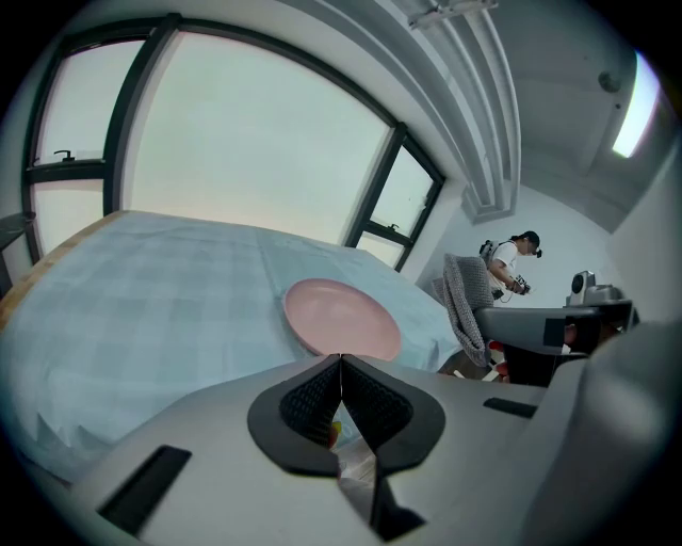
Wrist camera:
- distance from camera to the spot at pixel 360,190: 114.9 centimetres
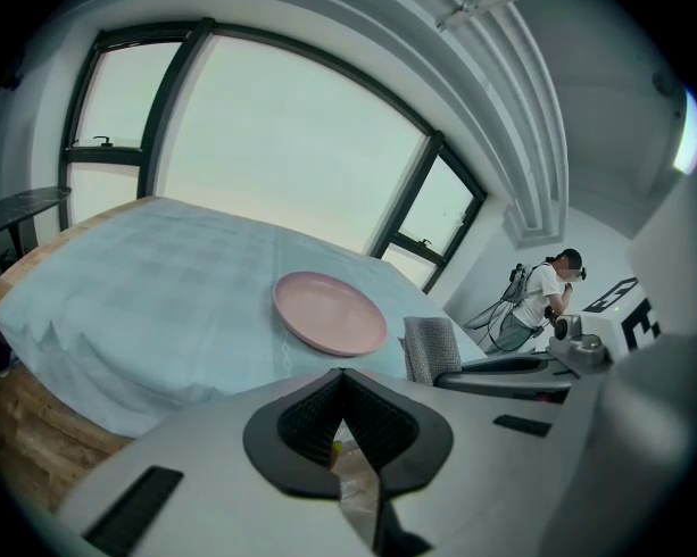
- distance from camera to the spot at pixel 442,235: 150.1 centimetres
